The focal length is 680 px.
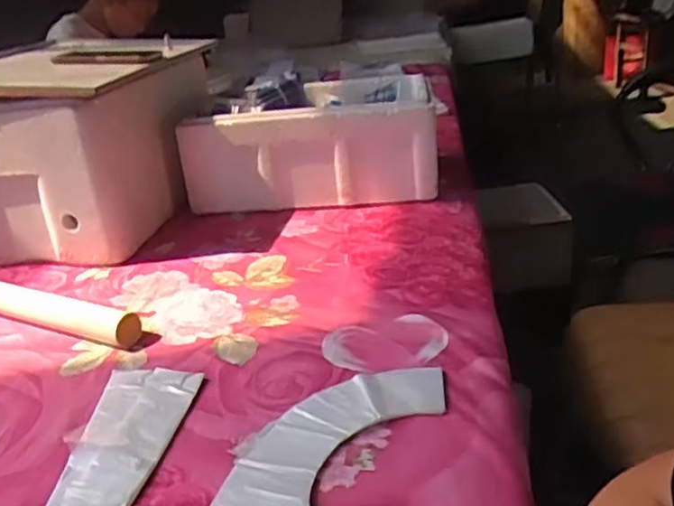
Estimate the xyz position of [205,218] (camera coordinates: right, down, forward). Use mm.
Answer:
(-202, -53, 1039)

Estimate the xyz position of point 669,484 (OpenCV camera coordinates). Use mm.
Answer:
(140, 98, 295)

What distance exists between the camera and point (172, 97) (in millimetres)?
1000

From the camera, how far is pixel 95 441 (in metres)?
0.58

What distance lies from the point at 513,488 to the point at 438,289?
0.30 m

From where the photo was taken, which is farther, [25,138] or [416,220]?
[416,220]

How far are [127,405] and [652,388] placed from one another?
0.64 metres

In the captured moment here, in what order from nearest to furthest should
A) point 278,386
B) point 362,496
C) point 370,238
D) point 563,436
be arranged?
point 362,496
point 278,386
point 563,436
point 370,238

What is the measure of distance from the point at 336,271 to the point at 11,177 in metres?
0.44

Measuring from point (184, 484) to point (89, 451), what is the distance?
0.09 metres

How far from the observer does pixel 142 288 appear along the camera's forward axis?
85.0cm

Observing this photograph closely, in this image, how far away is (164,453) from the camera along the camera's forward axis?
571 millimetres

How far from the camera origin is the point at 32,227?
90.8 cm

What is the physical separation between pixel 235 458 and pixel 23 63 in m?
0.72

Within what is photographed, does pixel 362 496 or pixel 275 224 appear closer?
pixel 362 496

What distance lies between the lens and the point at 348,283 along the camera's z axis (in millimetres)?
823

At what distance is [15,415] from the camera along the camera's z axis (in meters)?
0.64

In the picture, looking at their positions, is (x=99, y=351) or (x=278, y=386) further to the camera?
(x=99, y=351)

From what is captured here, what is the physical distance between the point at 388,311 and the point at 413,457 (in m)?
0.23

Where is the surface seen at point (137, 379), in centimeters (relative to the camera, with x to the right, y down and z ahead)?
(-19.7, 12.5, 66.9)

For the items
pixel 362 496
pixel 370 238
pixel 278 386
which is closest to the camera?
pixel 362 496

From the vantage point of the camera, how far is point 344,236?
3.089 feet

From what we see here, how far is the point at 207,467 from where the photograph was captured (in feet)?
1.81
